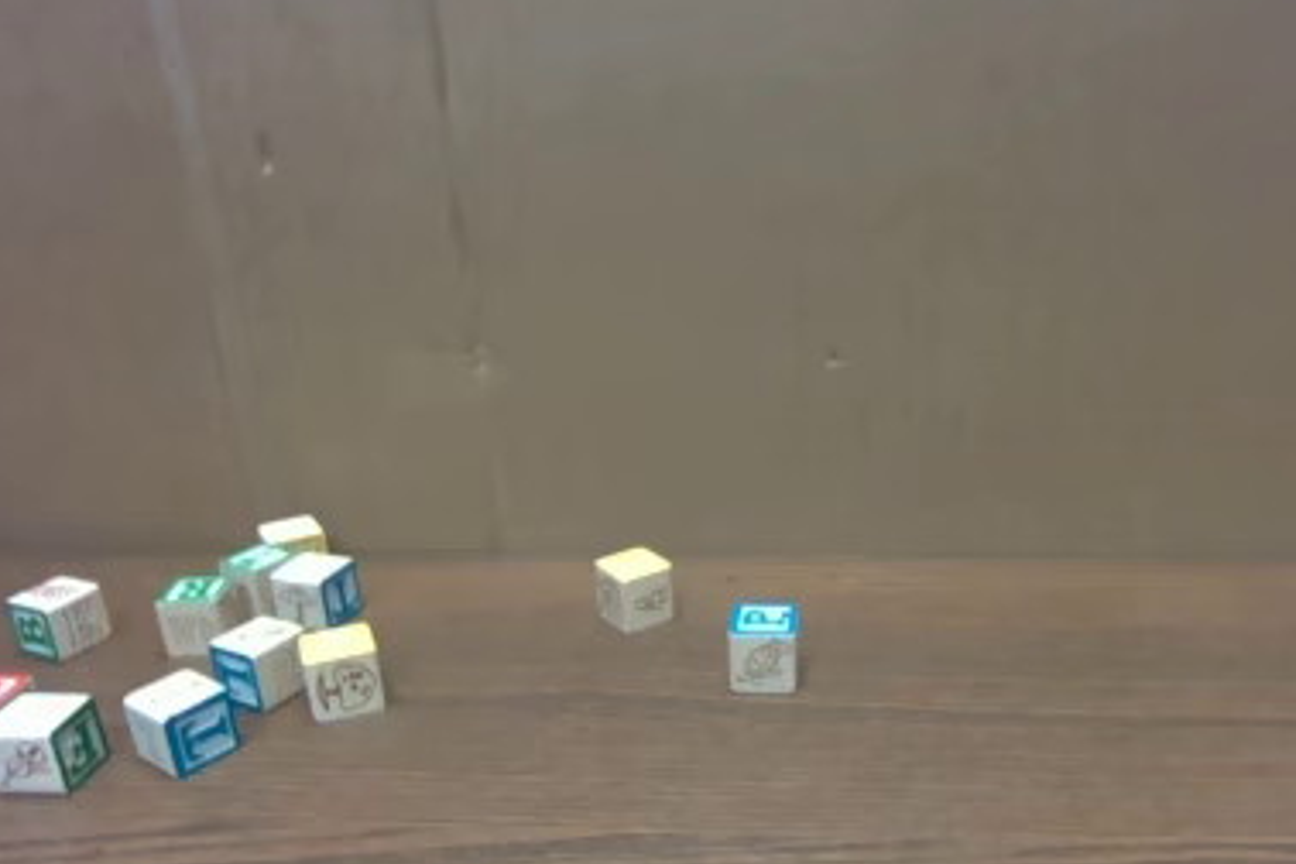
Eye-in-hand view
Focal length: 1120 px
- Cropping steadily from the left border, which object starts losing pixels first: the wooden cube @ (42,742) or the whitish cube @ (255,649)?
- The wooden cube.
- Which side of the wooden cube @ (42,742), left or right as the camera sees it, would you poke so that it slides closer to the whitish cube @ (255,649)?
- Left.
